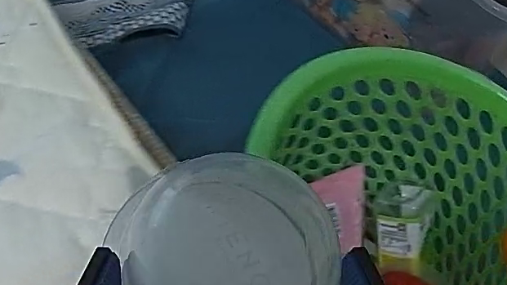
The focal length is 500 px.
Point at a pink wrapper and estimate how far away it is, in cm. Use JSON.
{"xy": [340, 189], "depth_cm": 41.7}
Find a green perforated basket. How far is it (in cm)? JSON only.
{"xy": [421, 119], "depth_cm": 39.1}
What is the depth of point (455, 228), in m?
0.427
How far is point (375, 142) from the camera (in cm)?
41.4
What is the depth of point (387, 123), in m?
0.398
